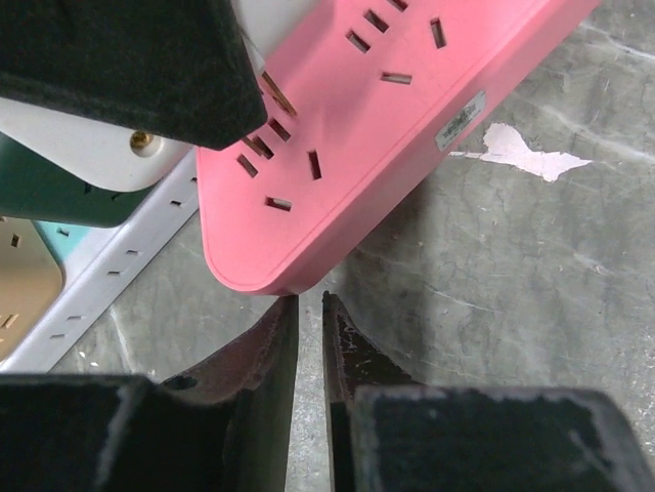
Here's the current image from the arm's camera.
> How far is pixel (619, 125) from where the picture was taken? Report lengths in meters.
0.138 meters
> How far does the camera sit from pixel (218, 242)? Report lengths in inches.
4.7 inches
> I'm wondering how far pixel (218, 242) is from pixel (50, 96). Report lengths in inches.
2.4 inches
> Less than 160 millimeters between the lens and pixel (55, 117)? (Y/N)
Y
